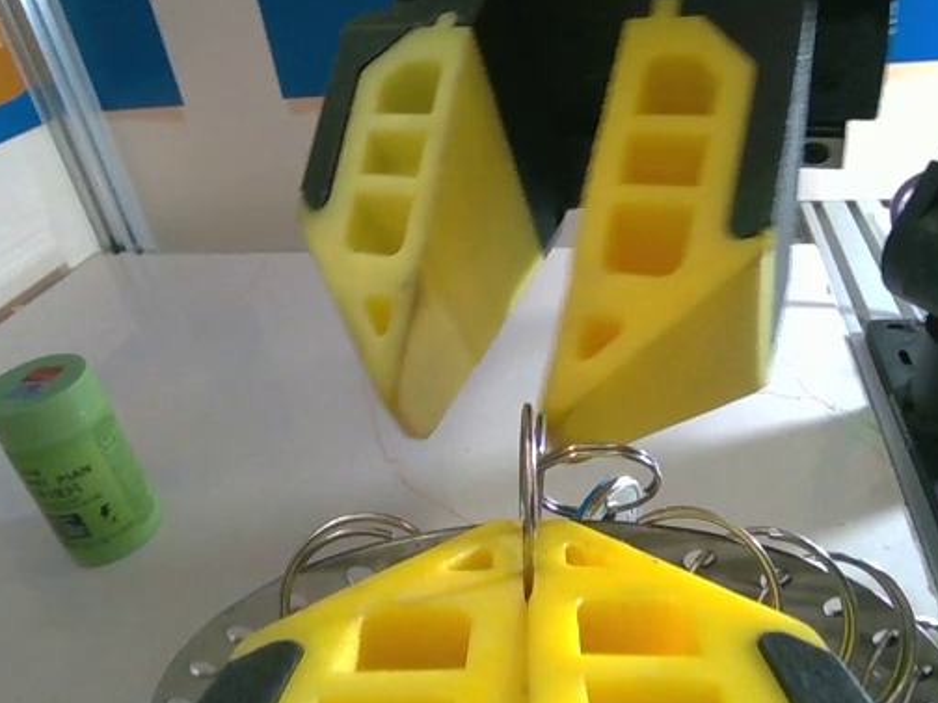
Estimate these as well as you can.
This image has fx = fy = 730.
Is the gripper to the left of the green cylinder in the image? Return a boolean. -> False
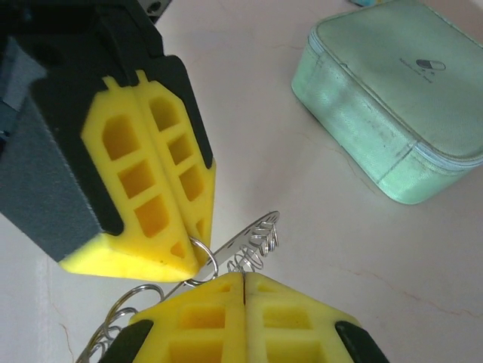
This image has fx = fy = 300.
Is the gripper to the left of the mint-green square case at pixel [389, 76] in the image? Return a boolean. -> True
